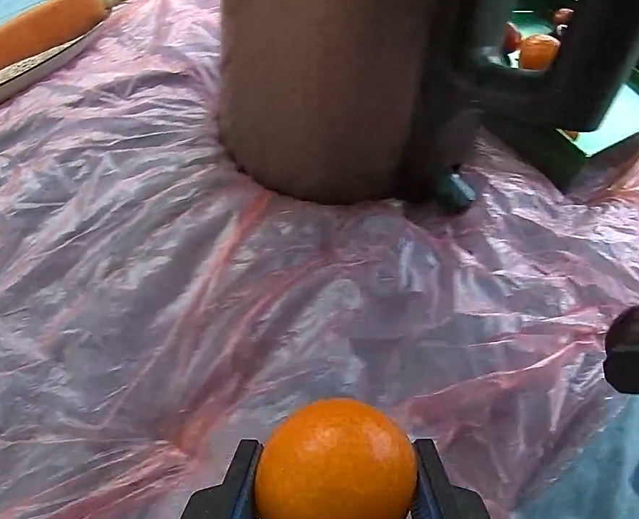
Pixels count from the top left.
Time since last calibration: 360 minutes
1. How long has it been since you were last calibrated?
It has been 360 minutes since my last calibration.
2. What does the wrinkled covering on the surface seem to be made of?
It seems to be made of thin, see-through plastic.
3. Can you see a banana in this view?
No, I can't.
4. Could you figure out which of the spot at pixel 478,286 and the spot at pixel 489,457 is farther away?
The spot at pixel 478,286.
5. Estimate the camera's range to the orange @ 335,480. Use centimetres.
8.3 cm.
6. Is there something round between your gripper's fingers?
Yes, there is.
